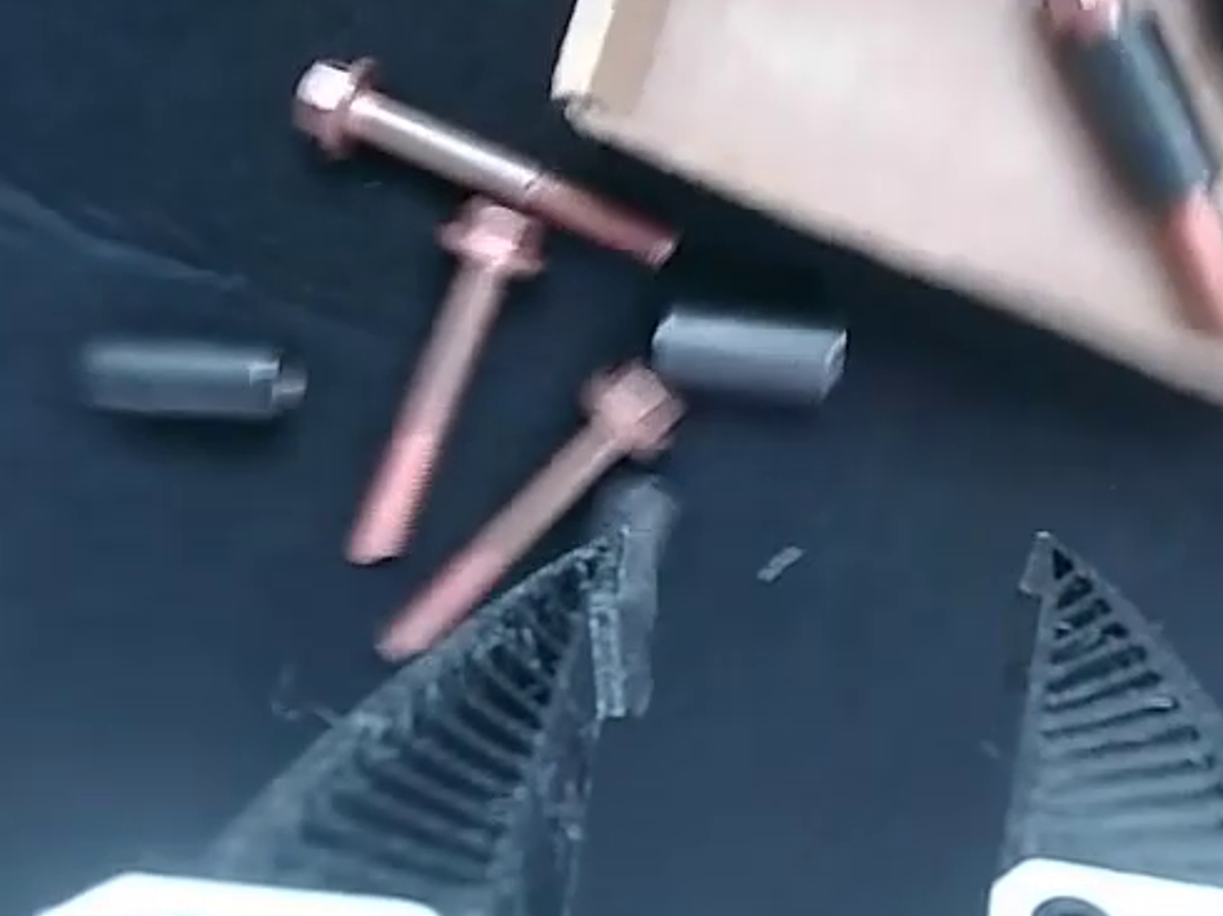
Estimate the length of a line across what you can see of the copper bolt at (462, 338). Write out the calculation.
Physical size ≈ 7.7 cm
Edge pixels: (400, 552), (501, 207)
Apparent size = sqrt((501 - 400)^2 + (552 - 207)^2) = 359 px
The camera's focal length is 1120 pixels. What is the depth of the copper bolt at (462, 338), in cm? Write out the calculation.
Depth = focal length * physical size / apparent size = 1120 * 7.7 / 359 = 24.0 cm
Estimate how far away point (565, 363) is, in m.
0.237
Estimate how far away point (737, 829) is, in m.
0.249
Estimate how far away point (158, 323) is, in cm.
23.7
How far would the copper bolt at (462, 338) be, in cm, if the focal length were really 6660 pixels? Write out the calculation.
Depth = focal length * physical size / apparent size = 6660 * 7.7 / 359 = 142.8 cm
